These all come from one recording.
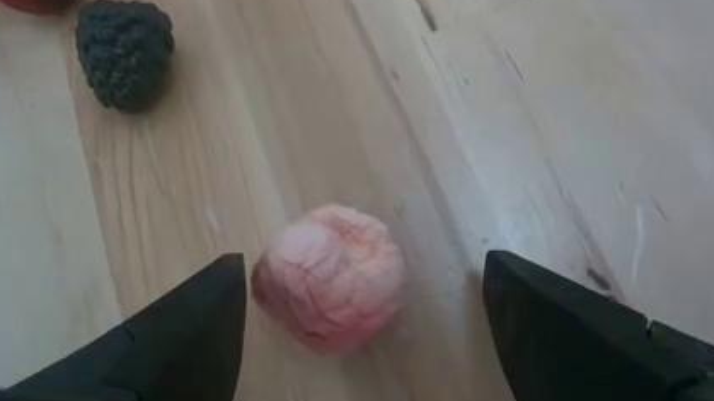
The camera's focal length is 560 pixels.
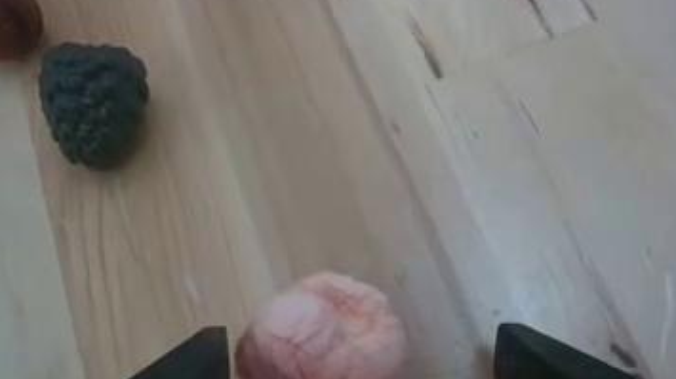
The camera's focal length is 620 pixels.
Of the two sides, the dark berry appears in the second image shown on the left.
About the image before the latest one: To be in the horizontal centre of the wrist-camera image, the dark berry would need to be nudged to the right.
